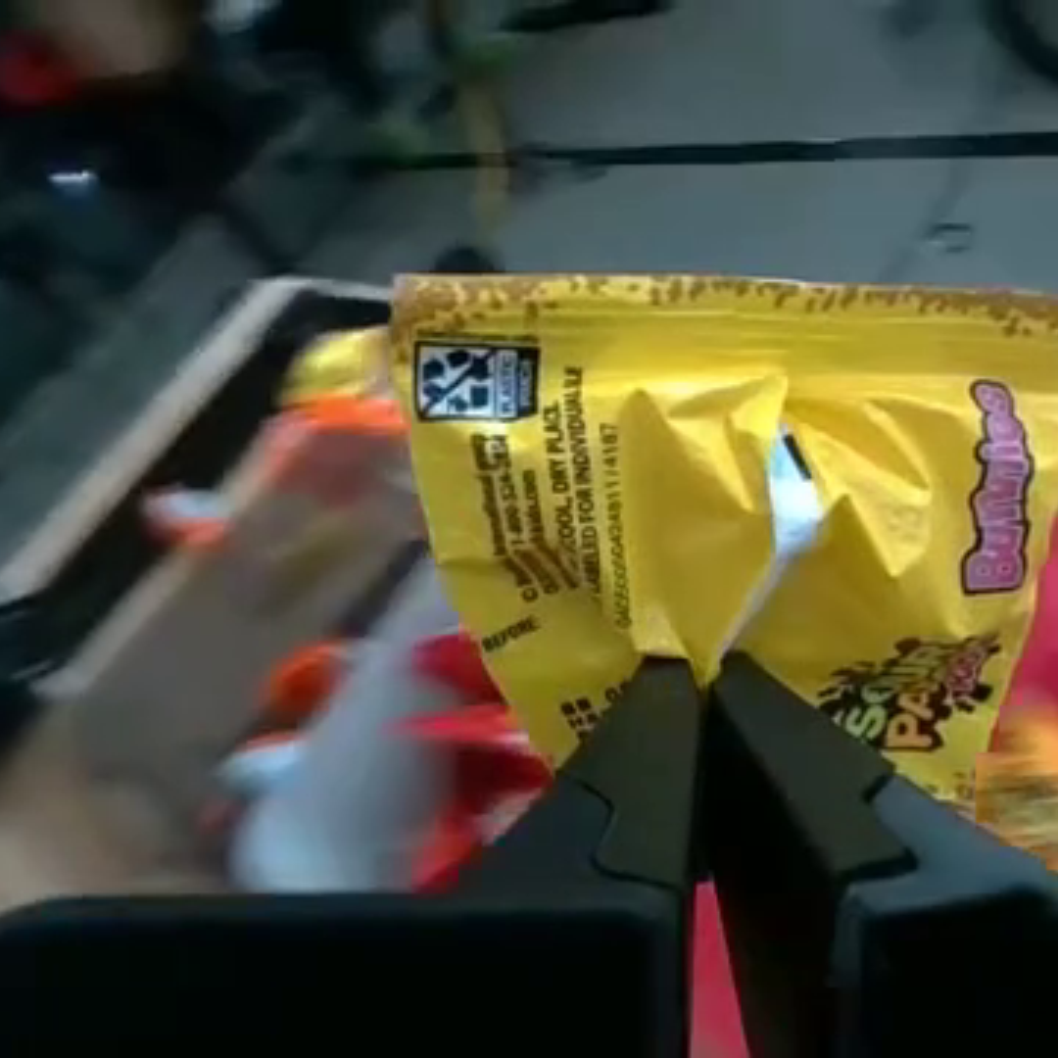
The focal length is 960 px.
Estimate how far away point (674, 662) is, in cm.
10.0
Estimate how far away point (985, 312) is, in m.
0.106
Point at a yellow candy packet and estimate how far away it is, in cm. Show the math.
Position in the image: (747, 465)
Endpoints: (426, 519), (1046, 549)
Apparent size = sqrt((1046 - 426)^2 + (549 - 519)^2) = 621 px
Physical size: about 7.0 cm
Depth = focal length * physical size / apparent size = 960 * 7.0 / 621 = 10.8 cm
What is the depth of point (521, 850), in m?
0.063
